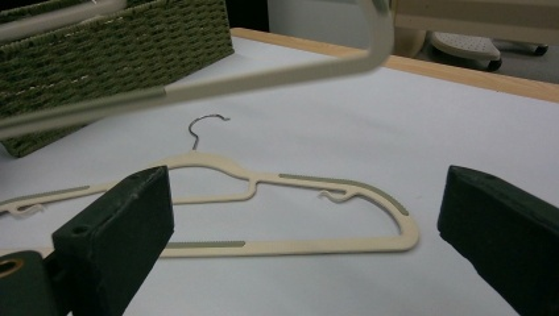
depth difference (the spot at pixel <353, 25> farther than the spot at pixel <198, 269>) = 1.223 m
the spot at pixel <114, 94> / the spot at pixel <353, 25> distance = 1.335 m
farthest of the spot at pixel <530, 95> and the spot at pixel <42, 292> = the spot at pixel <530, 95>
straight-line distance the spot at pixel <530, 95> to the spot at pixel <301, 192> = 0.341 m
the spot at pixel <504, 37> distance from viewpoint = 1.138 m
